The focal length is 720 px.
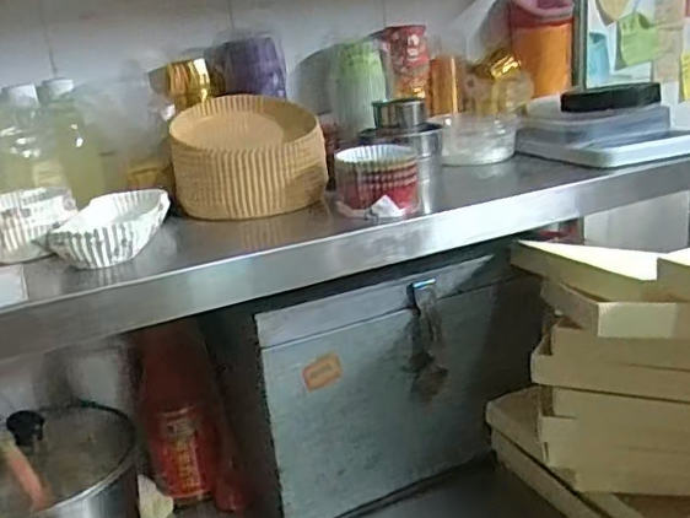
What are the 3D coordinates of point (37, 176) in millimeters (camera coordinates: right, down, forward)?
(-288, -78, 676)

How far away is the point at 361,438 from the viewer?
734 millimetres

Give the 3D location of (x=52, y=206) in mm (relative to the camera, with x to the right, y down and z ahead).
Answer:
(-252, -45, 620)

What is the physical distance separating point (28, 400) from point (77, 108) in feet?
1.058

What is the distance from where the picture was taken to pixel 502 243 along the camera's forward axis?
2.453ft

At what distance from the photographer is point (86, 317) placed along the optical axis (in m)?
0.797

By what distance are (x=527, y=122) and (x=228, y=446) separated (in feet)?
1.633

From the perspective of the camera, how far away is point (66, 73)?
0.758 meters

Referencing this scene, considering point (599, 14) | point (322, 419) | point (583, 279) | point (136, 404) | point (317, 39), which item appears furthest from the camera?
point (599, 14)

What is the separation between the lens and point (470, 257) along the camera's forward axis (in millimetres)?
736

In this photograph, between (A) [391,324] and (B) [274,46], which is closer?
(A) [391,324]

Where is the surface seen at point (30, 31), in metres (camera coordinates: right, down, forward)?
(-0.318, -0.230, 0.728)

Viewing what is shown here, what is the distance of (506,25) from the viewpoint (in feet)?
3.195

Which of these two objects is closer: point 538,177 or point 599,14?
point 538,177

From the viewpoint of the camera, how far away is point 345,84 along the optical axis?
2.778 ft

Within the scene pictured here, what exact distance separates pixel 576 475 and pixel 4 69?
0.674 meters

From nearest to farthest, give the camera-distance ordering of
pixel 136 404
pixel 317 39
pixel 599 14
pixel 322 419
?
1. pixel 322 419
2. pixel 136 404
3. pixel 317 39
4. pixel 599 14

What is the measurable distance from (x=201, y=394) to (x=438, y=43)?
0.533 metres

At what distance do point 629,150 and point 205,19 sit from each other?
486 millimetres

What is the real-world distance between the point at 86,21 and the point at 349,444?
0.518m

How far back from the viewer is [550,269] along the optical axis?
0.666 metres

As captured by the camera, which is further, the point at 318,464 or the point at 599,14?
the point at 599,14

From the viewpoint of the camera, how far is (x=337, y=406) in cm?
70.9
